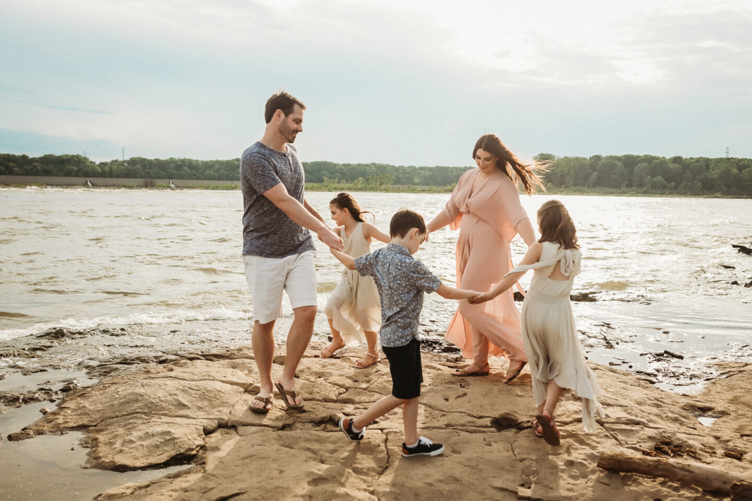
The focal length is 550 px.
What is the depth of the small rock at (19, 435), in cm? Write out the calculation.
Opposite edges: (7, 438), (34, 432)
Physical span ~ 18.6 cm
Apparent span = sqrt((34 - 7)**2 + (438 - 432)**2) = 28 px
Distance from the camera = focal length * physical span / apparent span = 550 * 18.6 / 28 = 365.4 cm
